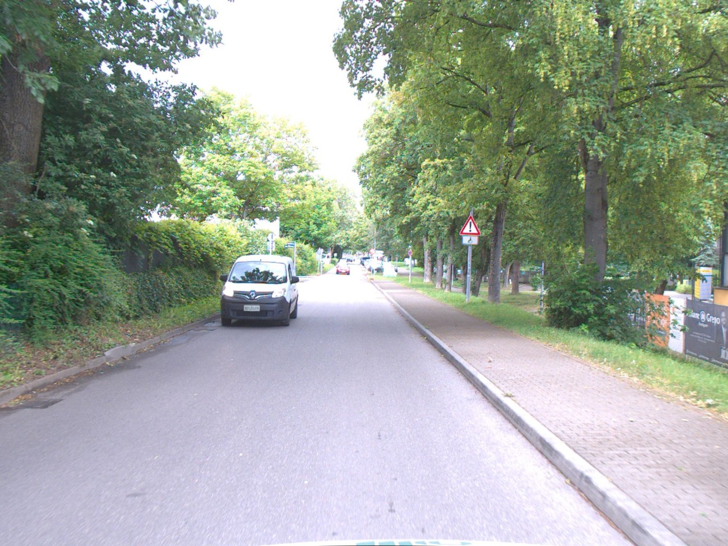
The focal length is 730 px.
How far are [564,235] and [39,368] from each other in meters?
11.9

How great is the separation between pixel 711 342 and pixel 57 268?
1953cm

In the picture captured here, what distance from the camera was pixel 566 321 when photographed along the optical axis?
17.8 m

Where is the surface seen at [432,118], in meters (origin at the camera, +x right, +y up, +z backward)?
(2.71, 5.79, -28.78)

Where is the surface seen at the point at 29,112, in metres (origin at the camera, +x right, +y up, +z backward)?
(-5.39, 2.47, -11.90)

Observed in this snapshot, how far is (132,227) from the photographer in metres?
14.5

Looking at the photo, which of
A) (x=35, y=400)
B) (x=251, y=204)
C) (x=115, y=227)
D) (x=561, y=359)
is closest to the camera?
(x=35, y=400)

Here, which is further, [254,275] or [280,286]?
[254,275]

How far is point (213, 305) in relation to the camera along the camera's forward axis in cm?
2214

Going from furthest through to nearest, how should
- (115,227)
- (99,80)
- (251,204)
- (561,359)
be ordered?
(251,204) > (115,227) > (99,80) > (561,359)

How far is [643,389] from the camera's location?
28.4 feet

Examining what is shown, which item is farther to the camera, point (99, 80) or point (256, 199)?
point (256, 199)

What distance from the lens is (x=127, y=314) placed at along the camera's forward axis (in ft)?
50.7

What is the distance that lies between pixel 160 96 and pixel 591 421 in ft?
34.4

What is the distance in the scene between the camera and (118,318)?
1387 cm

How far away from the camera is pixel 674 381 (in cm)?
900

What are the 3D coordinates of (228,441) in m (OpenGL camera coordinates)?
(-1.25, -1.48, -6.79)

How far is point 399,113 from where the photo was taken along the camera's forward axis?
42.3 metres

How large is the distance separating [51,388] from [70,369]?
0.91 metres

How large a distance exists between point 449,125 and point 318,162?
31778 mm

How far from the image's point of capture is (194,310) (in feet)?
63.7

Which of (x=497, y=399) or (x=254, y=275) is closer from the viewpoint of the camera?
(x=497, y=399)

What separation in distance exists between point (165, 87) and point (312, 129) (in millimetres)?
43849
